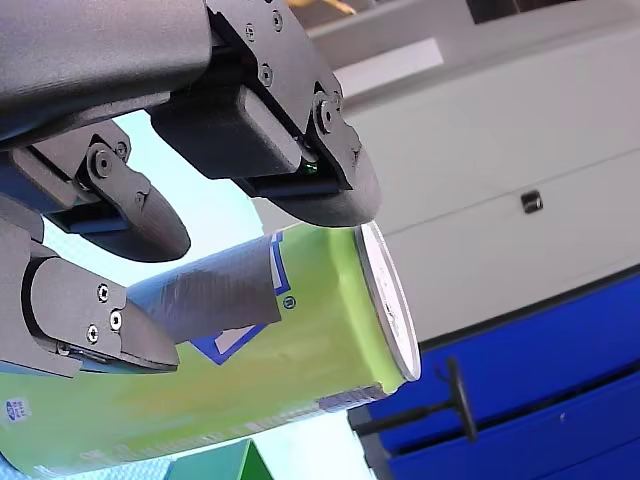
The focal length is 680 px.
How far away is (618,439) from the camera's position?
2.401m

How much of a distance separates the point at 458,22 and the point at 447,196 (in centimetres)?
62.7

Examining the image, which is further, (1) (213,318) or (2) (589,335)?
(2) (589,335)

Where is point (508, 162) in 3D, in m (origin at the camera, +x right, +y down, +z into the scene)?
(0.815, -0.385, 2.183)

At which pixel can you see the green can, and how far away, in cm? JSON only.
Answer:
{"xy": [250, 370], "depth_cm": 17.6}

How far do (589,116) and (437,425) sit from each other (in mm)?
1401

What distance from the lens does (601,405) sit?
2.373 m

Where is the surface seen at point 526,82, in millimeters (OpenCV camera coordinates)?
(873, -658, 2083)

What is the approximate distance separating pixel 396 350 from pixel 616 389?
8.501 feet

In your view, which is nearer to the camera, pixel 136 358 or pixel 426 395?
pixel 136 358

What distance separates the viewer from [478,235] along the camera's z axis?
7.539ft

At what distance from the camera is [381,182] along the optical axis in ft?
7.682

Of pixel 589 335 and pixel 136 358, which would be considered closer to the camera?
pixel 136 358

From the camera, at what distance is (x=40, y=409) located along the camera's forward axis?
19.5cm

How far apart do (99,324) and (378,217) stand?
2.303m

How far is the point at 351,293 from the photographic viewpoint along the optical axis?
0.555ft

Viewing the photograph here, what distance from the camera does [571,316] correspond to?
228.9 centimetres

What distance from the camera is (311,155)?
0.138 metres
